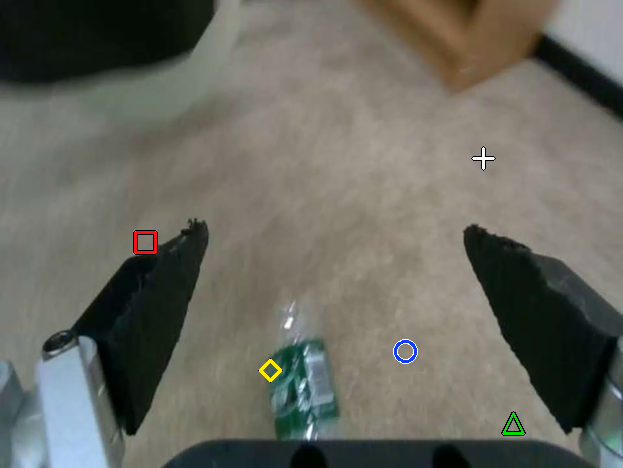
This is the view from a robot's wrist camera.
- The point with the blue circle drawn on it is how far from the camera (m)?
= 0.343
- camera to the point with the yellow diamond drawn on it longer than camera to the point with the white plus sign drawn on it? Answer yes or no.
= No
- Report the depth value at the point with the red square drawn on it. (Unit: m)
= 0.356
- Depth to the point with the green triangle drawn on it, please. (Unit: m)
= 0.322
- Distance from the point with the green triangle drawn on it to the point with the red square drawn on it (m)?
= 0.423
